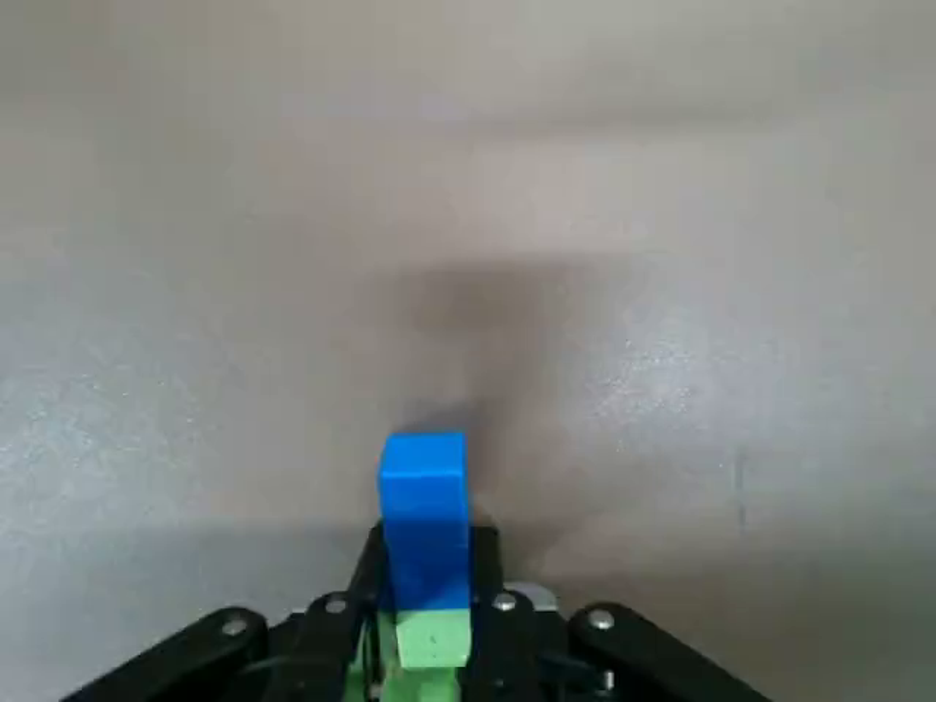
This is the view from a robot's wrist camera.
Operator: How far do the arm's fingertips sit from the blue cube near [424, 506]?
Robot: 44 mm
